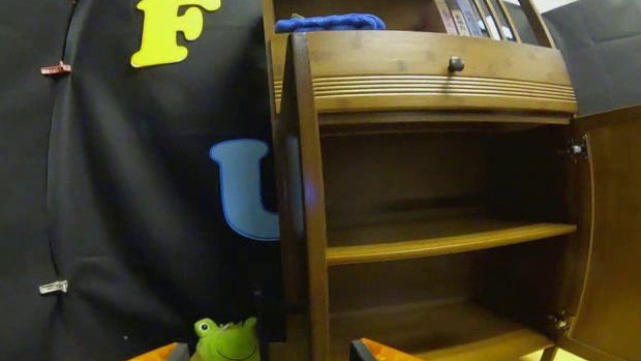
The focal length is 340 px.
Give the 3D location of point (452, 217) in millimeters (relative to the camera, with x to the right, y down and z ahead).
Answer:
(332, 101, 778)

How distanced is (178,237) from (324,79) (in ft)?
2.162

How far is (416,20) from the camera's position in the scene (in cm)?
91.9

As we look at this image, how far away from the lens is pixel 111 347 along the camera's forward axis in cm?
76.7

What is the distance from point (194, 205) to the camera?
0.869 metres

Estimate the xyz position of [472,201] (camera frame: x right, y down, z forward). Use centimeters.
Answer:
(41.7, 5.9, 83.2)

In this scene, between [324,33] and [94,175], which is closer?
[324,33]

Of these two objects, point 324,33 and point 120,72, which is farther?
point 120,72

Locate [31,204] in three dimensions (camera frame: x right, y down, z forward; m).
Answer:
(-0.746, 0.064, 0.618)

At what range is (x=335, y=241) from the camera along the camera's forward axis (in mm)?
614

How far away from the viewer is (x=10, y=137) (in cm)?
54.3

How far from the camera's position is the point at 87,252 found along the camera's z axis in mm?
766

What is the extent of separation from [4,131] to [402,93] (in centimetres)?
88.1

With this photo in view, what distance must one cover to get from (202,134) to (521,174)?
2.798ft

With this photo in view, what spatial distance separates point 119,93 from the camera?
82.5cm

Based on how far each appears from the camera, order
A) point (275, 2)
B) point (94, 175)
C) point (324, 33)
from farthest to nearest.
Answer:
point (275, 2) > point (94, 175) > point (324, 33)

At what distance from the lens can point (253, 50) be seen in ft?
2.980

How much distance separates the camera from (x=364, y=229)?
73.3 cm

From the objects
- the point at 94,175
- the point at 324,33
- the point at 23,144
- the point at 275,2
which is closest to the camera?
the point at 324,33

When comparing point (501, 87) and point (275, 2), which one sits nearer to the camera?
point (501, 87)

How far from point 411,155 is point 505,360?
0.596 m

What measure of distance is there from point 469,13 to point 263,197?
835 mm

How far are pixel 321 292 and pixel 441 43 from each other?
1.637ft
